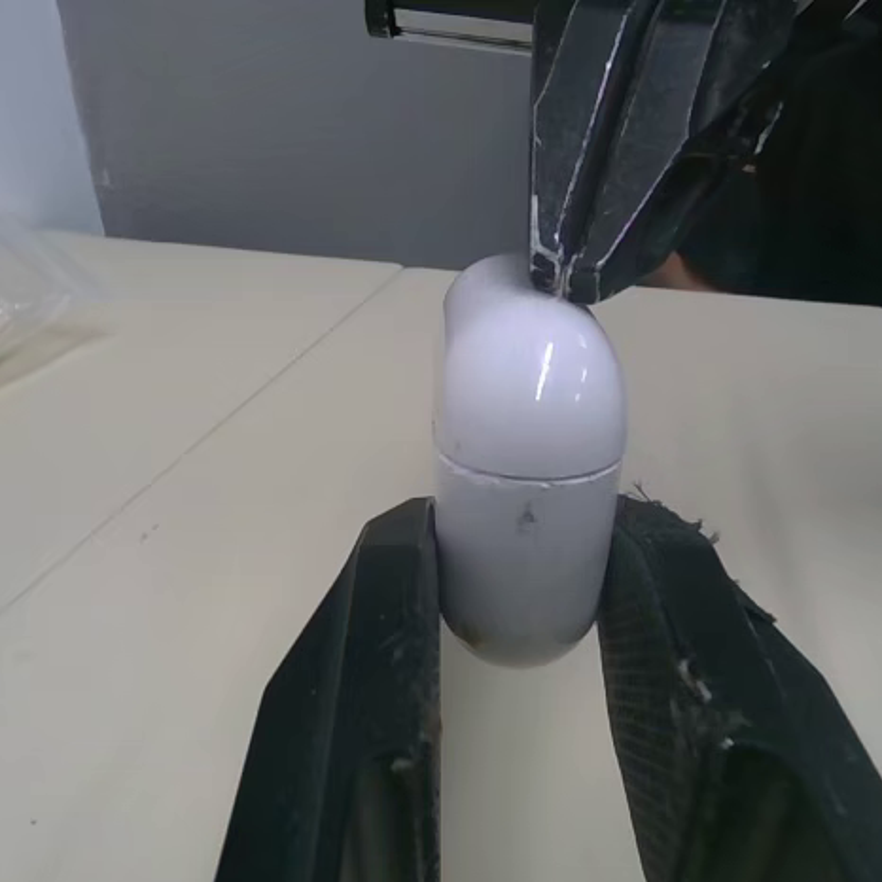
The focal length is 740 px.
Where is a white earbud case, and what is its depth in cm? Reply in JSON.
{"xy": [529, 485], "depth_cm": 7.2}
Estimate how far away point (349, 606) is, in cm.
6.9
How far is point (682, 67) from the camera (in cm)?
7.8
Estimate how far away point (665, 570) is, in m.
0.070
